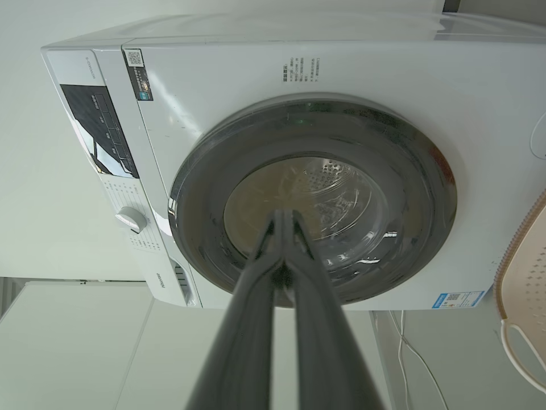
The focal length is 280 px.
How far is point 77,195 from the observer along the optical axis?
144.5 cm

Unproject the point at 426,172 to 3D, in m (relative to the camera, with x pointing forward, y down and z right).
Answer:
(0.400, -0.048, 0.222)

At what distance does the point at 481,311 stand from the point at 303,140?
715 millimetres

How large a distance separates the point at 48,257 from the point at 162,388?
46.11 inches

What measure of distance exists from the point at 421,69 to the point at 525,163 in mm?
257

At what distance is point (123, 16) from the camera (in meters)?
0.89

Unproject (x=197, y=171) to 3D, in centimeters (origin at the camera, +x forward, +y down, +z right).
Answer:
(40.0, -4.8, -10.7)

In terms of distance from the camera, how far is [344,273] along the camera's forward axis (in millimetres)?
606

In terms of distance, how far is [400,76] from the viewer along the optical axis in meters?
0.36

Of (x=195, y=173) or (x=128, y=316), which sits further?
(x=128, y=316)

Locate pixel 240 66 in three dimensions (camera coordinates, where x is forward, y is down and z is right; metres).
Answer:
(0.355, -0.176, -0.042)

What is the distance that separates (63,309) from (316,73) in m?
2.21

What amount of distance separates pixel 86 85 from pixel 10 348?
6.757ft

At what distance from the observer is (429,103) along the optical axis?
377mm

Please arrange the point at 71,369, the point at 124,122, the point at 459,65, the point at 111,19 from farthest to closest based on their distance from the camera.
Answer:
the point at 71,369, the point at 111,19, the point at 124,122, the point at 459,65

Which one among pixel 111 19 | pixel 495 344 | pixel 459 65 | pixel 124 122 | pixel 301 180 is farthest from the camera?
pixel 111 19

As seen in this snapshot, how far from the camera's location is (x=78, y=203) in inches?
58.36

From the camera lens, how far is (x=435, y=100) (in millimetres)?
374

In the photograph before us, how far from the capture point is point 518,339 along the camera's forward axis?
426 millimetres

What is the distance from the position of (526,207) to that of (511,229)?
5.4cm

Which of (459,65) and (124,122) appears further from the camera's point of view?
(124,122)

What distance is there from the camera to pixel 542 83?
0.36 metres

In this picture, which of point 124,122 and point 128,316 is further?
point 128,316
